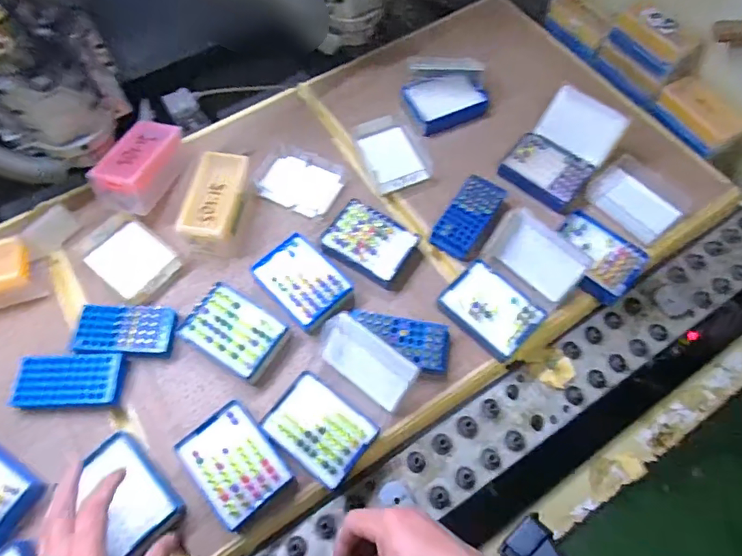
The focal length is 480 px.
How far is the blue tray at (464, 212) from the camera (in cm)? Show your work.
Edges: (493, 182), (446, 253)
Actual size ≈ 11.1 cm
Size in the image = √((493 - 446)² + (253 - 182)²) = 85 px
Depth = focal length · actual size / size in the image = 480 · 11.1 / 85 = 62.7 cm
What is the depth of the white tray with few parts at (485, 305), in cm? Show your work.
Edges: (456, 278), (526, 339)
Actual size ≈ 11.0 cm
Size in the image = √((526 - 456)² + (339 - 278)²) = 93 px
Depth = focal length · actual size / size in the image = 480 · 11.0 / 93 = 56.8 cm
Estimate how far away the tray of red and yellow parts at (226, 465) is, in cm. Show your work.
Edges: (202, 423), (263, 505)
Actual size ≈ 10.7 cm
Size in the image = √((263 - 202)² + (505 - 423)²) = 102 px
Depth = focal length · actual size / size in the image = 480 · 10.7 / 102 = 50.4 cm
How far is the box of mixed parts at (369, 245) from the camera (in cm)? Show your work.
Edges: (331, 222), (413, 270)
Actual size ≈ 12.0 cm
Size in the image = √((413 - 331)² + (270 - 222)²) = 95 px
Depth = focal length · actual size / size in the image = 480 · 12.0 / 95 = 60.6 cm
